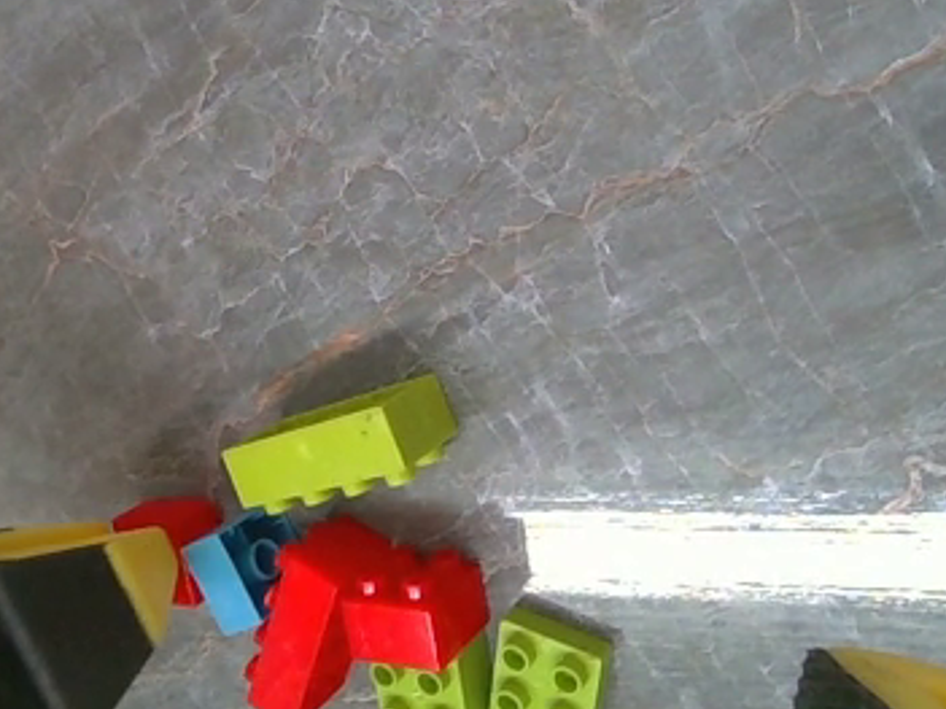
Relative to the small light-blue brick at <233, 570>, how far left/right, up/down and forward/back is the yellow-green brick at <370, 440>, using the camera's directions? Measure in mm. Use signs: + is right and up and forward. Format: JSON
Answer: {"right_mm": 43, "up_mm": 46, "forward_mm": -40}
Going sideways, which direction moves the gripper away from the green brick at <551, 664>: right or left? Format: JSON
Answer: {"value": "left"}
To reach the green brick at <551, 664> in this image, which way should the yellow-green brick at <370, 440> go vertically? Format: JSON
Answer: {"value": "down"}
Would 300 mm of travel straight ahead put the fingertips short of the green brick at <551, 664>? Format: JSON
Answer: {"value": false}
